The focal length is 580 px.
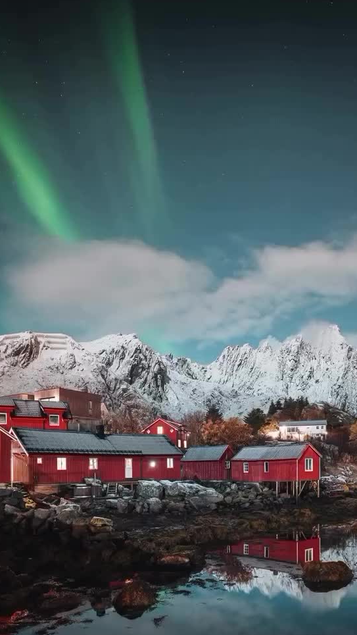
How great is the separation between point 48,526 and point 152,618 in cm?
1871

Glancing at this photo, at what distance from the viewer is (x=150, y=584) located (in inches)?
819

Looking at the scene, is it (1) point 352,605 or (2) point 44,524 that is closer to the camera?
(1) point 352,605

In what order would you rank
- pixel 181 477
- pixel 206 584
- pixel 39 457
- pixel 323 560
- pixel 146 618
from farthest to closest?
pixel 181 477 > pixel 39 457 > pixel 323 560 > pixel 206 584 > pixel 146 618

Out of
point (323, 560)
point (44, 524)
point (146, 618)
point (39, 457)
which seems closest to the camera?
point (146, 618)

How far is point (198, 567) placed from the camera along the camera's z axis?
24.3 m

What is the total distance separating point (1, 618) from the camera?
16.5 m

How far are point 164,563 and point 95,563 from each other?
9.96ft

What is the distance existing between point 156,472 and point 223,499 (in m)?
8.38

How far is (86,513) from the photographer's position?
1545 inches

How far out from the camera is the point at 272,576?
2300 cm

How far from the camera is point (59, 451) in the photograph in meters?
48.7

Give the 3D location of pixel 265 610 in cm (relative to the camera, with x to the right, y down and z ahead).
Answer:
(279, 937, 1810)

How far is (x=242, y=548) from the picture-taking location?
30.0 m

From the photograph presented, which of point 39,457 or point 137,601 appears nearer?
point 137,601

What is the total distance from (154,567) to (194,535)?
967 centimetres

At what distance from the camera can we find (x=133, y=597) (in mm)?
17922

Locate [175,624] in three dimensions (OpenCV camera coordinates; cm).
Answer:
(-9, 886, 1641)

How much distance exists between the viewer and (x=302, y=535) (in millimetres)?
35545

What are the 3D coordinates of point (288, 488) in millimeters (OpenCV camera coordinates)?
(11832, 18571, 61395)

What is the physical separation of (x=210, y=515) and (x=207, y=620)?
2833 cm

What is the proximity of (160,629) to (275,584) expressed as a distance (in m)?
7.02
